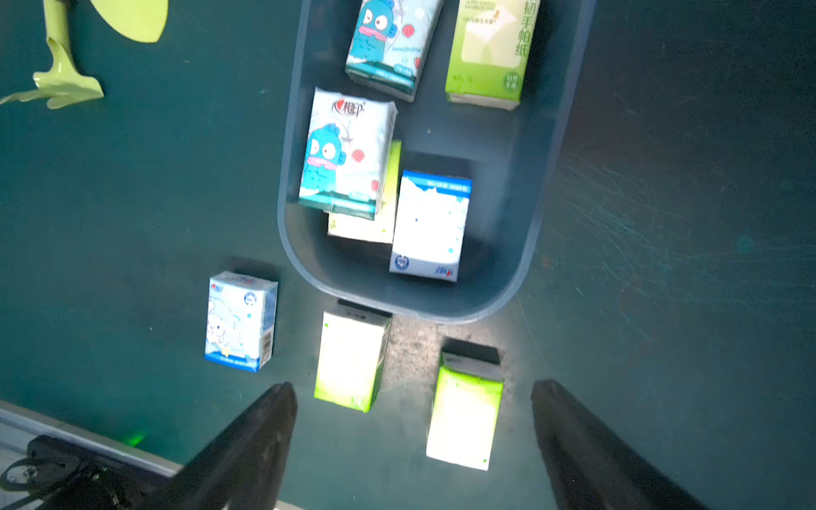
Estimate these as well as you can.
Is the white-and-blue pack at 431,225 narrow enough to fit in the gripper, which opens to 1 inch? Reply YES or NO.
NO.
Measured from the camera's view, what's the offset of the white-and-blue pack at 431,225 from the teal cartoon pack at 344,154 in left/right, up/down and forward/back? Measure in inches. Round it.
Right: 2 inches, down: 2 inches and forward: 1 inch.
